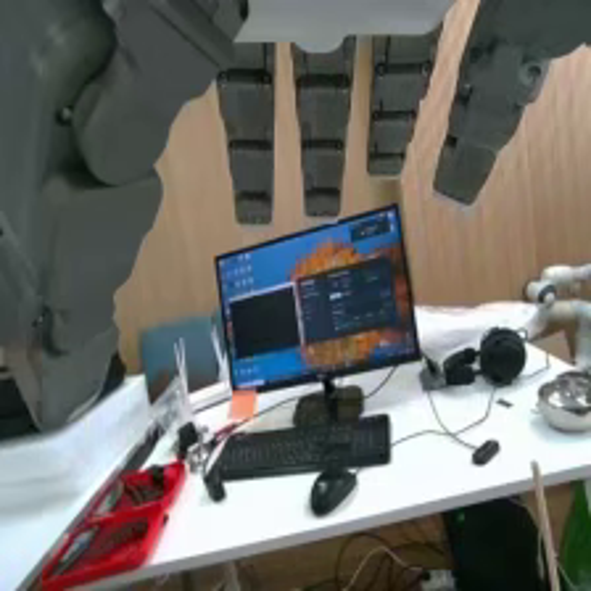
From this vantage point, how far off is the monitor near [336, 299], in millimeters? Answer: 1019 millimeters
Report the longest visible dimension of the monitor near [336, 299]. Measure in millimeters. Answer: 545 millimeters
